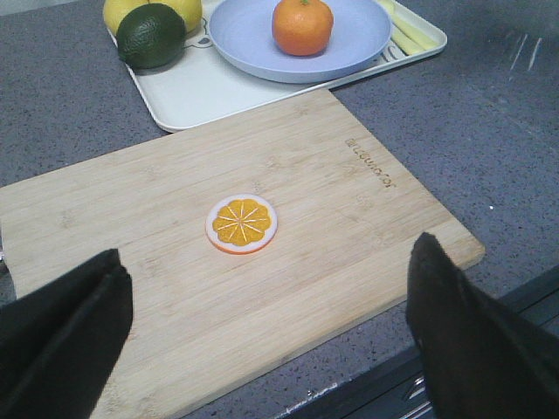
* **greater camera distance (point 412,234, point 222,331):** point 412,234
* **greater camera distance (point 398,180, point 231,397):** point 398,180
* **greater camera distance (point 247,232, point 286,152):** point 286,152
